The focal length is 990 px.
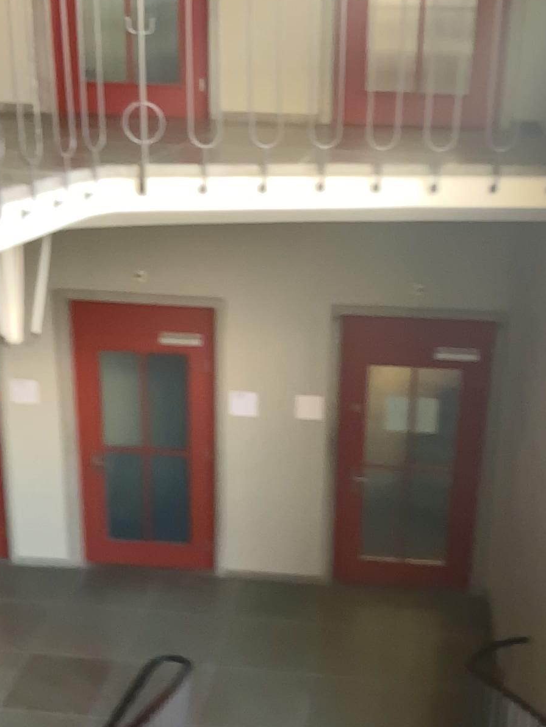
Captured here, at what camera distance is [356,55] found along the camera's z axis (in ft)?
15.2

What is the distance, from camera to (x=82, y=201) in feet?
13.9

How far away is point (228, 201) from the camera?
4617 mm

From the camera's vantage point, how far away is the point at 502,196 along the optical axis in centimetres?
478

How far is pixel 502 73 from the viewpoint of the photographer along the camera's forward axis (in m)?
4.75

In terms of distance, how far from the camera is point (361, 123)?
4.68 metres
